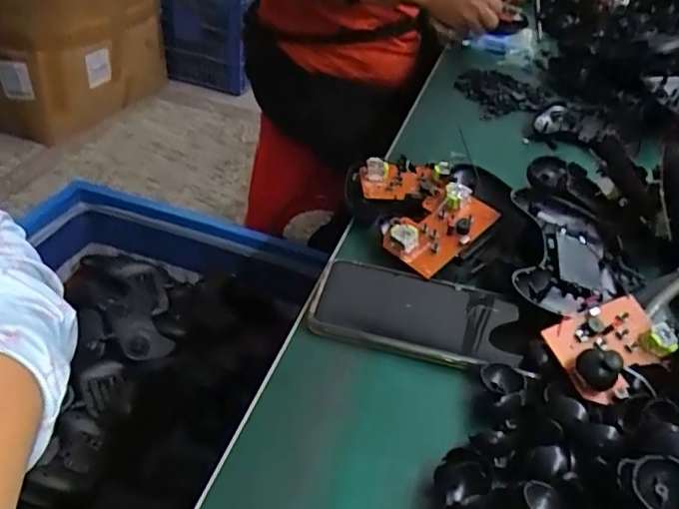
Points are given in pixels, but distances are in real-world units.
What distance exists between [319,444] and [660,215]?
1.215ft

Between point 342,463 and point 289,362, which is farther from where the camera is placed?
point 289,362

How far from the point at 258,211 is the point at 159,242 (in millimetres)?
338

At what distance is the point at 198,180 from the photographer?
2087mm

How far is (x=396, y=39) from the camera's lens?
970mm

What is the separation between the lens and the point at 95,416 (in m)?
0.837

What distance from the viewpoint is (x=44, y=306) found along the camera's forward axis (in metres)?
0.285

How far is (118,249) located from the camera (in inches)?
45.18

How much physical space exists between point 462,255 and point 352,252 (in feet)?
0.294

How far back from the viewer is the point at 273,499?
0.298 metres

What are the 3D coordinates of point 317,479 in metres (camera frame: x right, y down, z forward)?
(-0.012, 0.122, 0.310)

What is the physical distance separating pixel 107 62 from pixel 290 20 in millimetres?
1337

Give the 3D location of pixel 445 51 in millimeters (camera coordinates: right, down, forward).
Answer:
(201, -385, 1084)

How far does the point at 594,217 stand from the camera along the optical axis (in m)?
0.480

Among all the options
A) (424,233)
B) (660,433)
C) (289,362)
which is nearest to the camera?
(660,433)

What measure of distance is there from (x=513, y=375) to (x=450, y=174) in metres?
0.225

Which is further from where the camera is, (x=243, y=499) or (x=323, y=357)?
(x=323, y=357)

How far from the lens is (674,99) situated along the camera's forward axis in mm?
759

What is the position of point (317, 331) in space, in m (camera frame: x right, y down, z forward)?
(-0.016, 0.053, 0.396)

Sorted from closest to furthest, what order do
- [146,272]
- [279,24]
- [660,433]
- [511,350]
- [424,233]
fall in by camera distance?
[660,433], [511,350], [424,233], [279,24], [146,272]

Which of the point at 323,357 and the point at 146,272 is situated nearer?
the point at 323,357

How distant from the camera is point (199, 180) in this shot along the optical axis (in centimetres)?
208.5

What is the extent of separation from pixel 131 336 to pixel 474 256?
65.5cm
